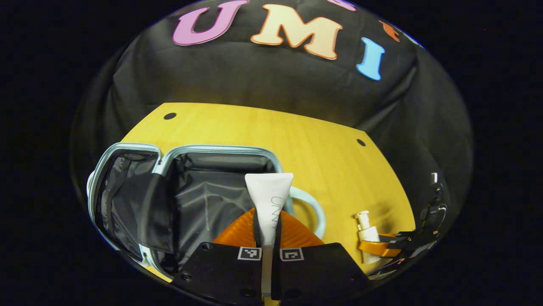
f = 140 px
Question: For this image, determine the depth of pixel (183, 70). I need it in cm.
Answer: I'd say 37.1 centimetres.

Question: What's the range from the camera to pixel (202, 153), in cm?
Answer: It's 24.6 centimetres away.

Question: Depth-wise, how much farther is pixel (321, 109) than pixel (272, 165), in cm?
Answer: Estimated 31.3 centimetres.

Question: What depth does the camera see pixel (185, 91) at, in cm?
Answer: Around 45.5 centimetres.

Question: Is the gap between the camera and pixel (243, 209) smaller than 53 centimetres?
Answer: yep

